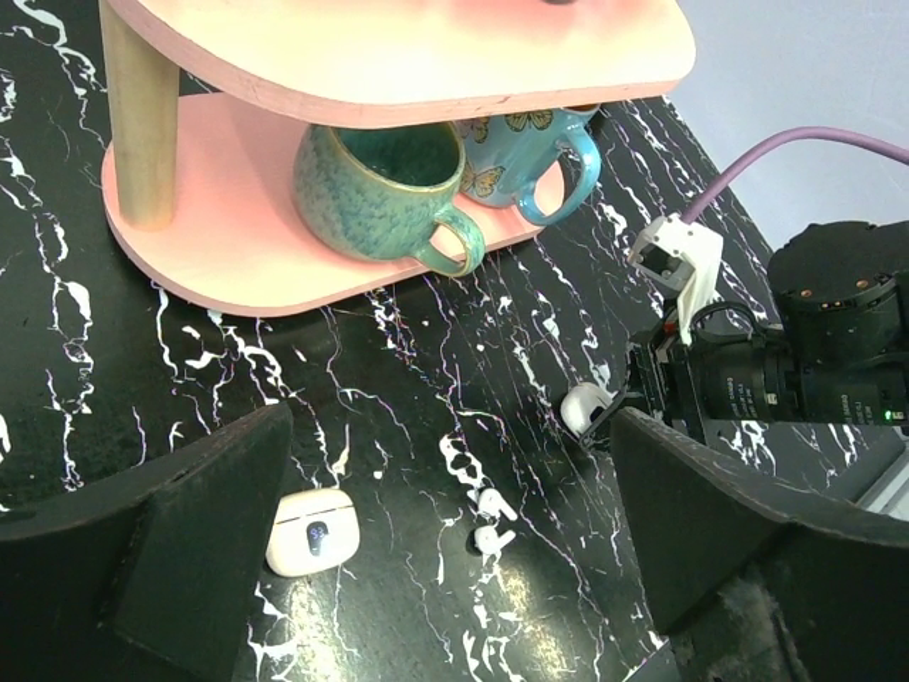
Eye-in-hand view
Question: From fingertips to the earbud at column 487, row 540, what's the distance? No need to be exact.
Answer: 25 cm

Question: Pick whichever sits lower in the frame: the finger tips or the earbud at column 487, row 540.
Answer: the earbud at column 487, row 540

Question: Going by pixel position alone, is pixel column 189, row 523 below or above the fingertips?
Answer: below

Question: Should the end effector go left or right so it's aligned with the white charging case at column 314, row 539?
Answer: left

